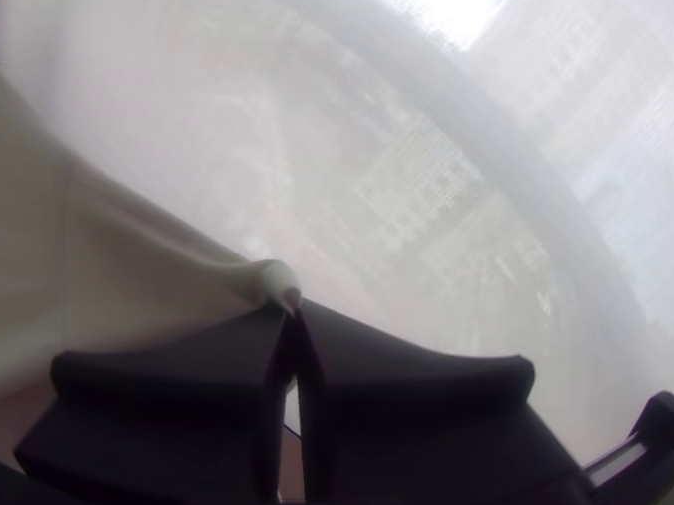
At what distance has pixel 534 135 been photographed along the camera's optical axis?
0.881 feet

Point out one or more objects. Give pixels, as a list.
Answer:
- t-shirt [14, 219]

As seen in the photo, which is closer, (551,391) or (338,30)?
(338,30)

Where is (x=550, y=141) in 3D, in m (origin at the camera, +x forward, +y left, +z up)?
(0.265, -0.205, 0.097)

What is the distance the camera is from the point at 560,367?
324 mm

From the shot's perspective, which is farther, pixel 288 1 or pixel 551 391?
pixel 551 391

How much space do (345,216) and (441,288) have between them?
12.4 centimetres

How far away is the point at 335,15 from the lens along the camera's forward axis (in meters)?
0.273

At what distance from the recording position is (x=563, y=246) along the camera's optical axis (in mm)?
288

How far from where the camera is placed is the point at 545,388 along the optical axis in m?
0.341

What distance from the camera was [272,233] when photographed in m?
0.325

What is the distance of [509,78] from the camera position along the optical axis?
256 millimetres

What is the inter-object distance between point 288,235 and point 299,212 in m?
0.025

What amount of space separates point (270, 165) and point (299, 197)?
44 mm

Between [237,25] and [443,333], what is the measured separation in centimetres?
40.4

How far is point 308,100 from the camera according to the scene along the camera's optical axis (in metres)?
0.314

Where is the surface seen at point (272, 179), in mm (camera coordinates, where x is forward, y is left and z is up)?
(330, 64, 72)
